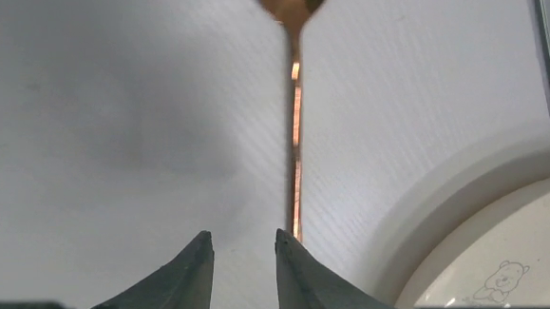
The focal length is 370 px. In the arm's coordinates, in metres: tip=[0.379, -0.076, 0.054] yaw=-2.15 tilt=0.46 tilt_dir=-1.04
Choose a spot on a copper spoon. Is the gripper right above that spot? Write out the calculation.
Copper spoon: pixel (294, 103)
Spot straight below the gripper: (228, 195)
Offset right in the image ~ 0.031 m
Offset up in the image ~ 0.044 m
Image right, in the arm's axes = (cos(yaw), sin(yaw)) = (cos(-2.15), sin(-2.15)) = (-0.547, -0.837)
Image up, in the arm's axes = (-sin(yaw), cos(yaw)) = (0.837, -0.547)
Move = offset right * image right + offset up * image up = 0.031 * (-0.547, -0.837) + 0.044 * (0.837, -0.547) = (0.020, -0.050) m
New position = tip + move = (0.379, -0.076) + (0.020, -0.050) = (0.399, -0.126) m
Length of the move = sqrt(0.020**2 + (-0.050)**2) = 0.054 m
Lined up (within 0.02 m)? 0.054 >= 0.02, so no
